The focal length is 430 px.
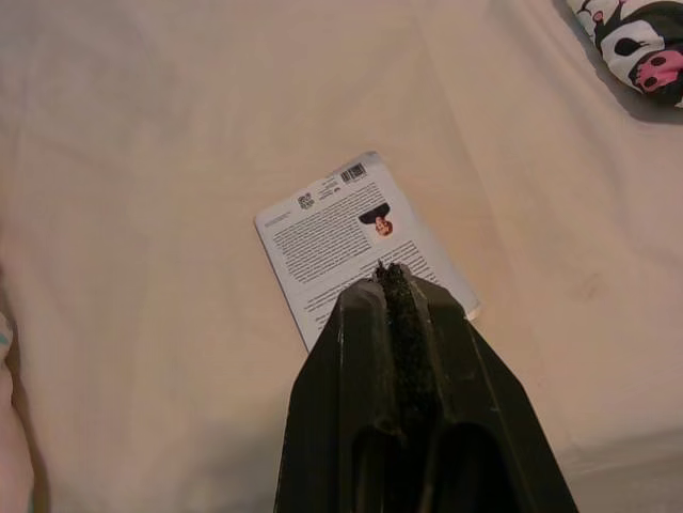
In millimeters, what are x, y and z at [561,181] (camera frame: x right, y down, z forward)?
(209, -67, 400)

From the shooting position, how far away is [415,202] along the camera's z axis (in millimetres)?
412

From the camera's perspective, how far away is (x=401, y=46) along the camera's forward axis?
0.524 meters

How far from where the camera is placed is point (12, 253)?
45.7 centimetres

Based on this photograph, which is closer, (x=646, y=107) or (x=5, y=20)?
(x=646, y=107)

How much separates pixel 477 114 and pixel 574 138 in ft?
0.323

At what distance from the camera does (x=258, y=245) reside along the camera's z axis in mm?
422

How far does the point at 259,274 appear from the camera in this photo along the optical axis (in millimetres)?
408

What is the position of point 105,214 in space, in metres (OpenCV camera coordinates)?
(-0.261, -0.042, 0.469)

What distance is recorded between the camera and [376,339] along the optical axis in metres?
0.070

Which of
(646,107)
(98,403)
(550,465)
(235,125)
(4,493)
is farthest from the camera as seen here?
(235,125)

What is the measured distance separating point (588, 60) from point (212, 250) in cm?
45.1

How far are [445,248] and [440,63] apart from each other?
0.248 meters

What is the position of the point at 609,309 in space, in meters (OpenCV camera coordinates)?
(0.217, 0.046, 0.341)

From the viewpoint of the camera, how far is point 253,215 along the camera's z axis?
0.440 meters

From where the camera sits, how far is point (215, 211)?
1.478 feet

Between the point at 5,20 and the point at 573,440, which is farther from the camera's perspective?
the point at 5,20

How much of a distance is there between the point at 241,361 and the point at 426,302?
32.3 cm

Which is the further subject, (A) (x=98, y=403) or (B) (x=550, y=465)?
(A) (x=98, y=403)

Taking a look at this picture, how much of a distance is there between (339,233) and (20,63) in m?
0.573

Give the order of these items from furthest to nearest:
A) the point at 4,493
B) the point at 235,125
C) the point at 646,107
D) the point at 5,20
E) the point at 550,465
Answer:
the point at 5,20, the point at 235,125, the point at 646,107, the point at 4,493, the point at 550,465

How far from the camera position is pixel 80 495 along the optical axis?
0.338 metres

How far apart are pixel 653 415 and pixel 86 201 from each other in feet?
1.881
